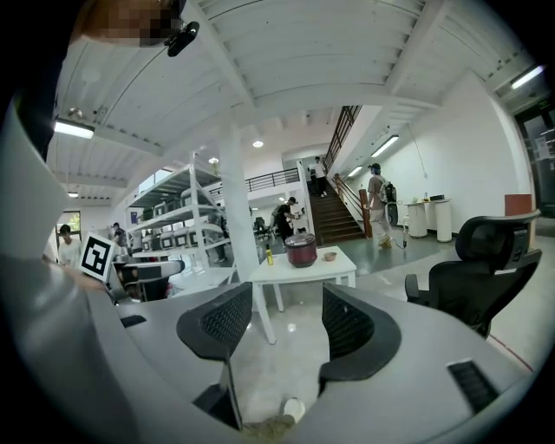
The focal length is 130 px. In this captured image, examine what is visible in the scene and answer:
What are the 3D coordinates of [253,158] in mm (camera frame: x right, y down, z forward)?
(-1914, -3953, 7671)

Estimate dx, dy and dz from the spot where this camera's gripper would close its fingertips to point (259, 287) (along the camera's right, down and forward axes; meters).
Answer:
(-0.191, 0.491, 0.884)

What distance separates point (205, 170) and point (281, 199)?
652.6 cm

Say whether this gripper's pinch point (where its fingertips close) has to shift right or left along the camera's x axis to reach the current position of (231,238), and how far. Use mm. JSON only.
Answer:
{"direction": "left", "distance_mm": 641}

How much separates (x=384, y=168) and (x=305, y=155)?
5244mm

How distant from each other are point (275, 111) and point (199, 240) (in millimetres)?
1890

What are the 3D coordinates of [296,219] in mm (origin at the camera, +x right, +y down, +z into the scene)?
(338, -30, 3626)

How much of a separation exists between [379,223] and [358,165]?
353.0 centimetres

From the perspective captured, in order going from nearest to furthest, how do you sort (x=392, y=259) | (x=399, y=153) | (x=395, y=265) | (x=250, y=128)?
(x=395, y=265) → (x=392, y=259) → (x=399, y=153) → (x=250, y=128)

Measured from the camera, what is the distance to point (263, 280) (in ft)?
3.040

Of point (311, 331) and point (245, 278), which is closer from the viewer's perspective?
point (311, 331)

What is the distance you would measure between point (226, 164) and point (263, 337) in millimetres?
2043

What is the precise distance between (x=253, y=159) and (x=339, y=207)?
607.7 centimetres

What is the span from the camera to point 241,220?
154.8 centimetres

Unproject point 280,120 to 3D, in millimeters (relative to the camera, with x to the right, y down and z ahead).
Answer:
(-197, -5578, 6260)

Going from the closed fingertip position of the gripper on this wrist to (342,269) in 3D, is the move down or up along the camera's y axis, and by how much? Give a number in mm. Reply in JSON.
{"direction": "down", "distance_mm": 288}

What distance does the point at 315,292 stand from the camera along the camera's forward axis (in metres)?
1.642

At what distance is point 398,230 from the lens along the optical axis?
300.6 cm

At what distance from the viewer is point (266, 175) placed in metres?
7.642

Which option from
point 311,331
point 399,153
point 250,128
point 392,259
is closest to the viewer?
point 311,331

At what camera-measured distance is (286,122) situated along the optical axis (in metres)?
6.511

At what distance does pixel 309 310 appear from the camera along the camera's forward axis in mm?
1431

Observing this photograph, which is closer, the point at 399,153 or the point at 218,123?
the point at 218,123

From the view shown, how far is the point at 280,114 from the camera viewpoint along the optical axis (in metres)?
1.571

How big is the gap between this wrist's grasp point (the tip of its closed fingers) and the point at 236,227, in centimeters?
151.9

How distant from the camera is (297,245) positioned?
3.032 ft
